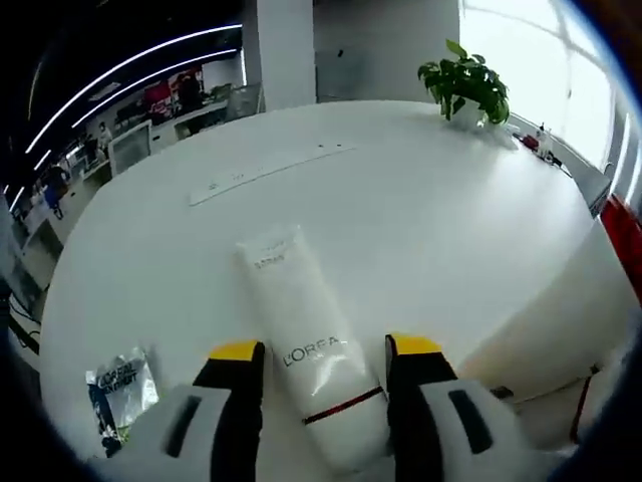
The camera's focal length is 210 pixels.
### How far is the spot at pixel [285, 355] located from the spot at pixel [238, 102]? [cm]
Approximately 204.0 cm

### How much distance separates the camera from the spot at pixel [343, 297]? [cm]
Approximately 14.4 cm

### How far does the spot at pixel [358, 87] lie from the point of view of this shot? [cm]
Approximately 228.9 cm

### At what distance from the camera does the spot at pixel [285, 355] appear? [cm]
Approximately 9.7 cm

### Looking at this photo, what's the depth of the spot at pixel [238, 102]? [cm]
Approximately 148.2 cm

### What's the camera depth reading for the spot at pixel [185, 152]? [cm]
Approximately 44.7 cm

### How far into the scene is the spot at pixel [204, 195], counting from the camera? [cm]
Approximately 25.8 cm

